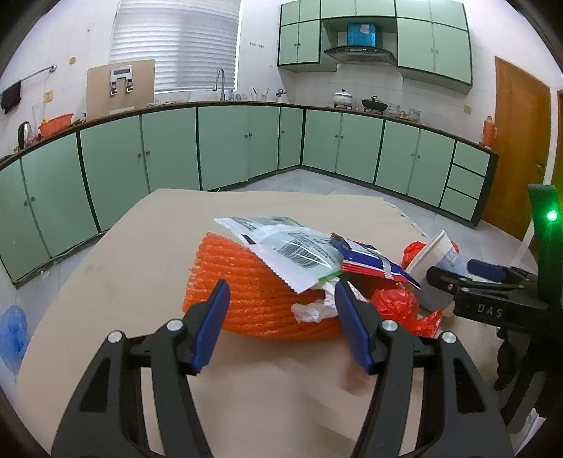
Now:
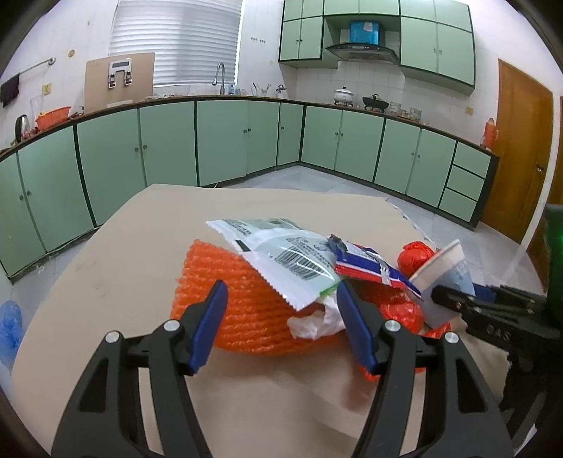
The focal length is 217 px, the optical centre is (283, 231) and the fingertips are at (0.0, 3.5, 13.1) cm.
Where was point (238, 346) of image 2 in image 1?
[247, 330]
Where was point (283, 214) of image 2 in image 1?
[285, 213]
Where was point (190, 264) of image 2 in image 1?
[202, 254]
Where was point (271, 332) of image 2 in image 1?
[277, 317]
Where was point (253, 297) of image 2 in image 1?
[261, 285]
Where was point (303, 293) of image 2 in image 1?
[304, 280]
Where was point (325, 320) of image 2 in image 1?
[326, 303]
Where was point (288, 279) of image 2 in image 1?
[290, 268]
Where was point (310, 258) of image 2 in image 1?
[310, 250]
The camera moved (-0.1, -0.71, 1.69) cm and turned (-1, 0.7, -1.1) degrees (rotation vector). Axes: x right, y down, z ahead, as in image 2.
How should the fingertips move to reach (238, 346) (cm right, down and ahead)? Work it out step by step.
In image 1: (247, 330)
Lens distortion: too large to triangulate
Depth by eye ≈ 11.7 cm
Right of the camera ≈ -2.7 cm
Down from the camera ≈ 7.0 cm
Offset = (right, down, depth) − fingertips = (-2.7, 7.0, 11.7) − (0.0, 3.5, 13.1) = (-2.7, 3.5, -1.4) cm
Is that point where the fingertips would close? no
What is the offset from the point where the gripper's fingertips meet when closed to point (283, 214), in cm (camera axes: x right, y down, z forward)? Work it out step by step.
In image 1: (285, 213)
Lens distortion: small
Corrected for the turn = (285, 213) rotated by (1, -0.7, 1.1) degrees = (283, 209)
Disparity in y = 209 − 214 = -5 px, too small to triangulate
Depth by eye ≈ 35.3 cm
Right of the camera = (x − centre x) × depth / focal length = (283 − 283) × 35.3 / 217 = 0.0 cm
Down from the camera = (y − centre y) × depth / focal length = (214 − 231) × 35.3 / 217 = -2.8 cm
Offset = (right, down, depth) − fingertips = (0.0, -2.8, 35.3) − (0.0, 3.5, 13.1) = (0.0, -6.3, 22.2) cm
Is that point where the fingertips would close? no
